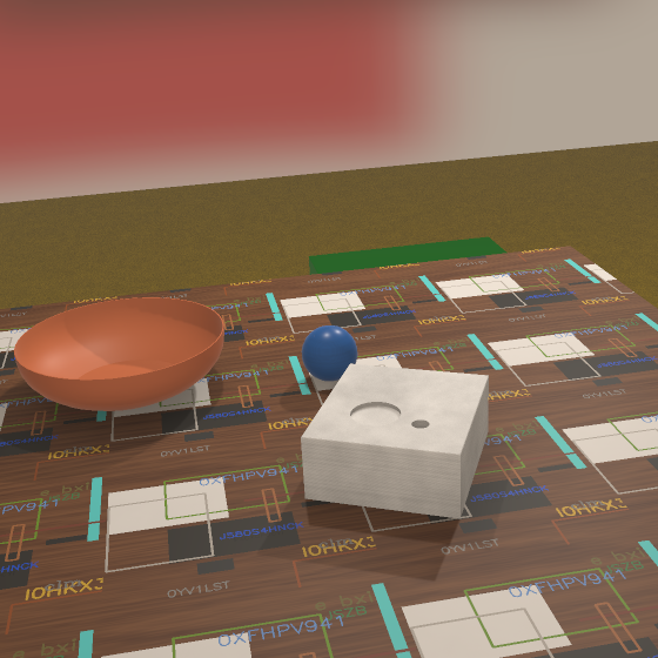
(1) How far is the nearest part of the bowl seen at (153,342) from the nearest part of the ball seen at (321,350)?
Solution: 79 millimeters.
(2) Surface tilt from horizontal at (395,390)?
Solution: 0°.
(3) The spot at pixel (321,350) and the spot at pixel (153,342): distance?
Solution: 211 millimeters.
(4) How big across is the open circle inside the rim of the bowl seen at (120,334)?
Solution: 204 millimeters.
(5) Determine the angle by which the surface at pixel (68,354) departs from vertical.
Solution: 51°.
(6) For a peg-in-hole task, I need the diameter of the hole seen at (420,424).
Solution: 14 millimeters.
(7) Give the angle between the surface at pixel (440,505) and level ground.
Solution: 90°.
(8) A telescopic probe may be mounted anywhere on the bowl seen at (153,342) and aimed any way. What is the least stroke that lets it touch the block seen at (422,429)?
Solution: 140 millimeters.
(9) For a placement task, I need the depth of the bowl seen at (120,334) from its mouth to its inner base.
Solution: 54 millimeters.
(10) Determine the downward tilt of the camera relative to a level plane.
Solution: 23°.
